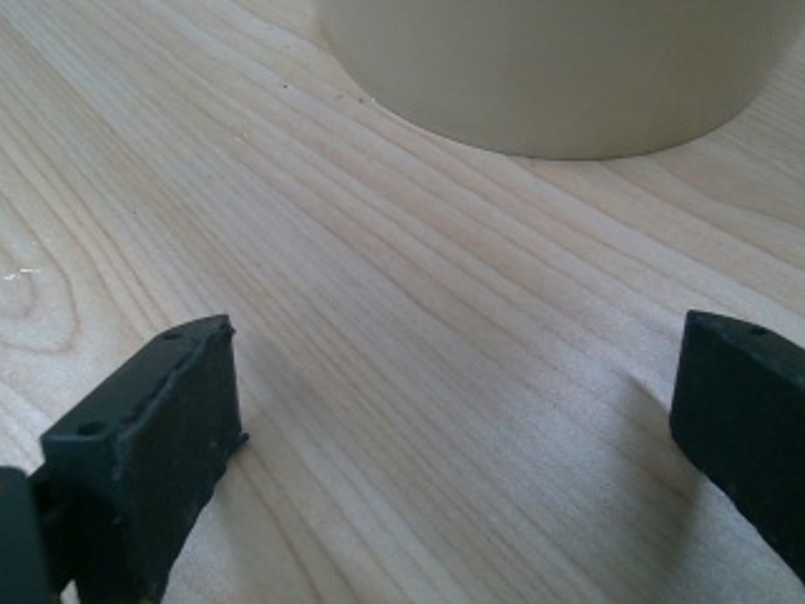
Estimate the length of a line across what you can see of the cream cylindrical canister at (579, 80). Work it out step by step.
True size ~ 10.2 cm
Opposite edges: (355, 80), (766, 80)
Size in pixels = 766 - 355 = 411 px
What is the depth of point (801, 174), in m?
0.131
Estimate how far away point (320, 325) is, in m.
0.112
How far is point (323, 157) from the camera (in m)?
0.135
